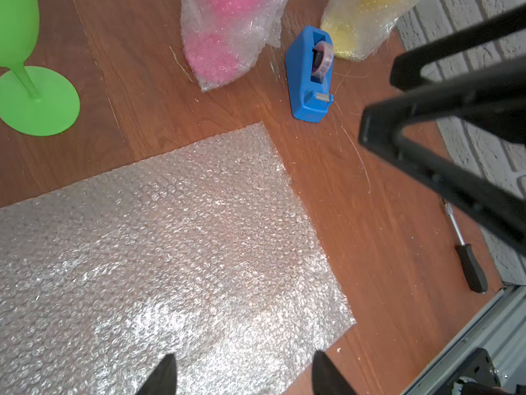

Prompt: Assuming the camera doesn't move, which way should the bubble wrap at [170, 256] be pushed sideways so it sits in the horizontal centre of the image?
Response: Right

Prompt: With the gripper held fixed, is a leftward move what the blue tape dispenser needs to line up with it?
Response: Yes

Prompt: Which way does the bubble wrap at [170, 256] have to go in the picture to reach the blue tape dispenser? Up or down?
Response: Up

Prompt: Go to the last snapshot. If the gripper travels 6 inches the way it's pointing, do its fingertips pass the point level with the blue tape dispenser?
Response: No

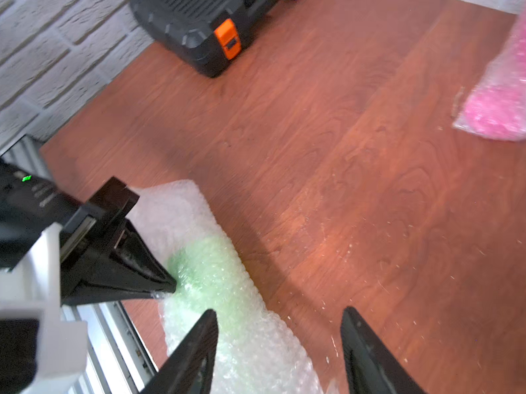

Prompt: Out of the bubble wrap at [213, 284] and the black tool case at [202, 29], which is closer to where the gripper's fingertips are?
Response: The bubble wrap

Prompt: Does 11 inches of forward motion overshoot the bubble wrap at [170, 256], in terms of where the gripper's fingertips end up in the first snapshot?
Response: Yes

